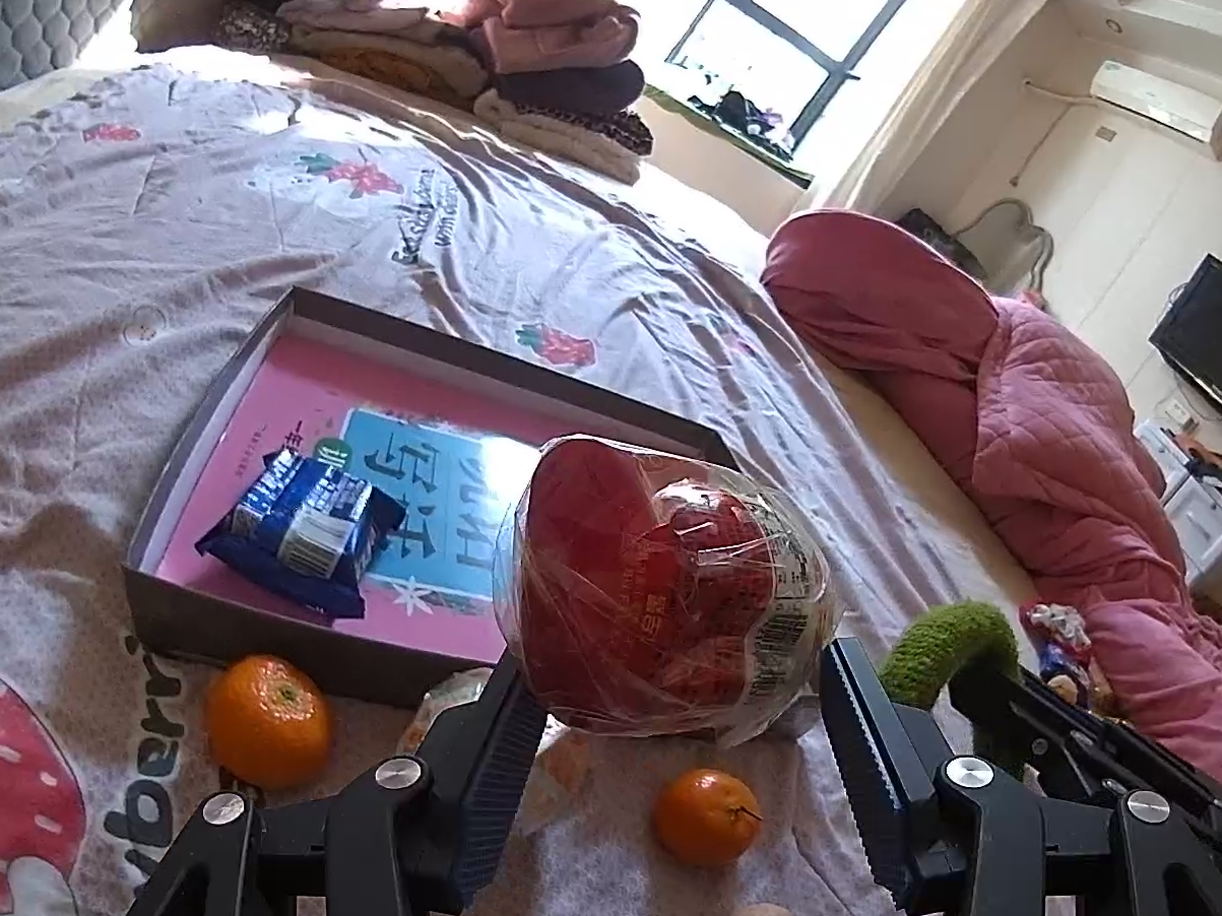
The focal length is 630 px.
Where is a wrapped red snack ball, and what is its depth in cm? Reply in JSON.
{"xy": [665, 594], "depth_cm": 9.2}
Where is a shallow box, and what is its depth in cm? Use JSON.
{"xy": [193, 452], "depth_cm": 19.4}
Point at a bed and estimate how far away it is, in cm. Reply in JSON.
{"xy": [599, 249], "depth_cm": 68.5}
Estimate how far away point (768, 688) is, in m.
0.10
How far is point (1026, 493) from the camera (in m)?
0.70
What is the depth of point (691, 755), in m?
0.25
